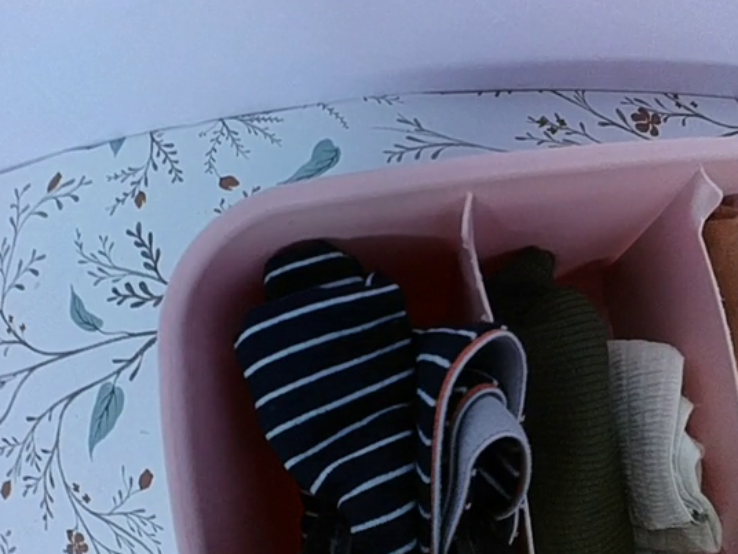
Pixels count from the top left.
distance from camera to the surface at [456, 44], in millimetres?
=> 167 mm
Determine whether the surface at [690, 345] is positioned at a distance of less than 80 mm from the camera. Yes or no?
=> no
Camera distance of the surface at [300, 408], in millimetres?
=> 87 mm
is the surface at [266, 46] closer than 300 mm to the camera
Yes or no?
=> yes
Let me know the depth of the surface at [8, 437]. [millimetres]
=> 164 mm
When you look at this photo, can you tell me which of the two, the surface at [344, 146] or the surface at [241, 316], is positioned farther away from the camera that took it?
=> the surface at [344, 146]
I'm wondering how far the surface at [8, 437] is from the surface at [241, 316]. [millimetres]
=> 164 mm
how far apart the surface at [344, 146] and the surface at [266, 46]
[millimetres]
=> 53 mm
